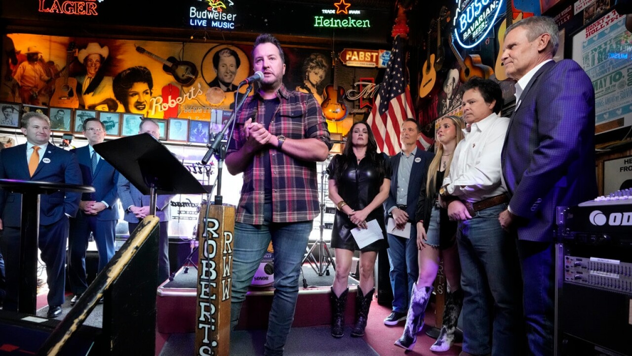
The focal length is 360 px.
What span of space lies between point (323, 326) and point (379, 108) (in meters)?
3.49

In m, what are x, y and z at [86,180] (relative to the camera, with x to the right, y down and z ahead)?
(-2.56, 0.03, 4.02)

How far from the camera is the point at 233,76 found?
7.36 meters

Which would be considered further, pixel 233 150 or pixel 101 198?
pixel 101 198

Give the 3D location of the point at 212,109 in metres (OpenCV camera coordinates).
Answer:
(-2.08, -1.38, 7.20)

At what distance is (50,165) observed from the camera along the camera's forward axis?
3.45m

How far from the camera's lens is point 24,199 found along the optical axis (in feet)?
6.92

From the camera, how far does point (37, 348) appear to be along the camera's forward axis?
1.38 metres

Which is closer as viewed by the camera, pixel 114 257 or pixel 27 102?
pixel 114 257

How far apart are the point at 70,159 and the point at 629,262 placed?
4.21 meters

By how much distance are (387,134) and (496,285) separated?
3.56m

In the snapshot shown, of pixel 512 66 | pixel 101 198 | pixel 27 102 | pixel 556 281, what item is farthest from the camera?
pixel 27 102

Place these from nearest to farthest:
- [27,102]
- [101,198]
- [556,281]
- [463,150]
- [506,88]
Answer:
[556,281], [463,150], [506,88], [101,198], [27,102]

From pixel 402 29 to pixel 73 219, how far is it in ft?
18.3

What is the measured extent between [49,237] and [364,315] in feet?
9.68

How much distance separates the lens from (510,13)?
11.1ft

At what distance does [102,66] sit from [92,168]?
3.87 m

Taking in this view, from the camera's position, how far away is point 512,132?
1788mm

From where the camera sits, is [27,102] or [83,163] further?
[27,102]

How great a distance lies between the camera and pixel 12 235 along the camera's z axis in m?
3.22

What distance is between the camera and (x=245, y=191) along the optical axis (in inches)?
79.6

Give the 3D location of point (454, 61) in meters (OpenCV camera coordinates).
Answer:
(1.82, -1.53, 4.72)

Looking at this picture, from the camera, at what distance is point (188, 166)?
21.1ft
